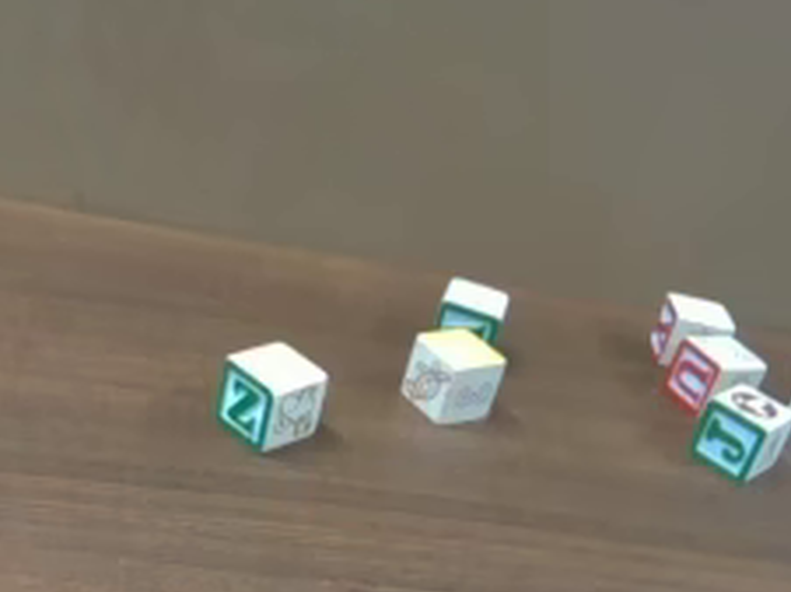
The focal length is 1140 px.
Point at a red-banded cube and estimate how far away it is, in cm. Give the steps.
Pixel: (715, 366)
Edge pixels: (663, 388), (746, 349)
Apparent span = √((746 − 663)² + (388 − 349)²) = 92 px
Actual span ≈ 4.2 cm
Depth = focal length × actual span ÷ apparent span = 1140 × 4.2 ÷ 92 = 52.0 cm
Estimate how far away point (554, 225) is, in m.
0.64
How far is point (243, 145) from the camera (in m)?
0.61
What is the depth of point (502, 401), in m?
0.53
